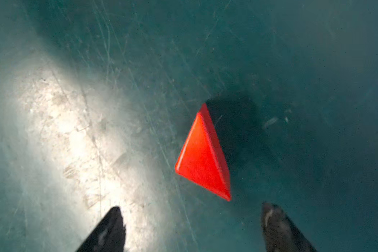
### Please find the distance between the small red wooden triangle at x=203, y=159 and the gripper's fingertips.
2.7 cm

